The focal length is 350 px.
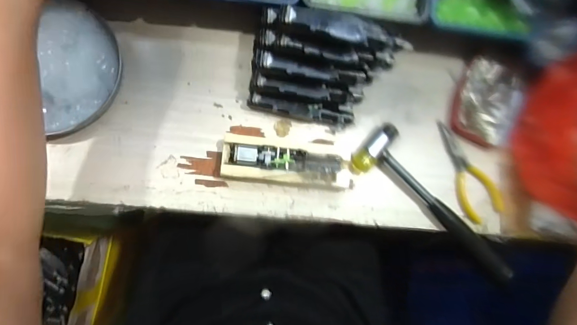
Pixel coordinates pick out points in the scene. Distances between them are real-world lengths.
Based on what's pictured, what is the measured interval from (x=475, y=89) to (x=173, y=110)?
37.1cm

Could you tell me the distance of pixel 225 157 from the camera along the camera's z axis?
0.370 m

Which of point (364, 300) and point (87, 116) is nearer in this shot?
point (87, 116)

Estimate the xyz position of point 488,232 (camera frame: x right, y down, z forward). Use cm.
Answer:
(24.5, 8.5, 43.1)

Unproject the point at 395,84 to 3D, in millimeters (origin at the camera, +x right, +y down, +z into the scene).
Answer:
(136, -99, 446)

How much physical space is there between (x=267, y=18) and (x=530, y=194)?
1.233 feet

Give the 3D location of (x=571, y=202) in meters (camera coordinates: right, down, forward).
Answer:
(0.323, 0.046, 0.402)

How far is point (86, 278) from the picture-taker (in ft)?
2.016

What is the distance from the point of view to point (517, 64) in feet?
1.466

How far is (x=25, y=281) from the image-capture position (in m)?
0.251

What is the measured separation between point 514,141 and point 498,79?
0.265ft

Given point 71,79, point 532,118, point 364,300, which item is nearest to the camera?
point 71,79

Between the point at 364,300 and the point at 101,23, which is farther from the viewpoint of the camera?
the point at 364,300

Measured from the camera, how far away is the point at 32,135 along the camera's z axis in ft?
0.900

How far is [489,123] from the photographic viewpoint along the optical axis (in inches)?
17.32

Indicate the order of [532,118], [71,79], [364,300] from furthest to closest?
[364,300] > [532,118] > [71,79]

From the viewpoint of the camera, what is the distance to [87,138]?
368 millimetres

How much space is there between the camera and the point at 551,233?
0.410m

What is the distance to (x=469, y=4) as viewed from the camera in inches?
16.71

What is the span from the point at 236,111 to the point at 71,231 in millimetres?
574

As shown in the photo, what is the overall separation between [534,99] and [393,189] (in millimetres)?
206

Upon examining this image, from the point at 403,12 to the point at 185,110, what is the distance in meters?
0.267

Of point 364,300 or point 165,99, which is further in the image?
point 364,300
